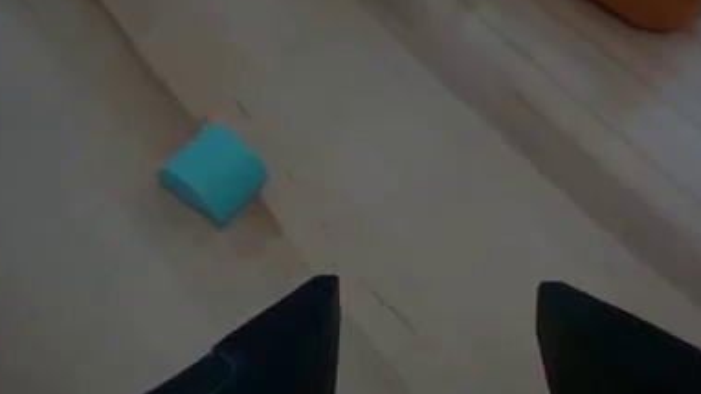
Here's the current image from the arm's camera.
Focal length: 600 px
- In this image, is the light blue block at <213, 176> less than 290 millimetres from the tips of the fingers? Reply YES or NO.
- YES
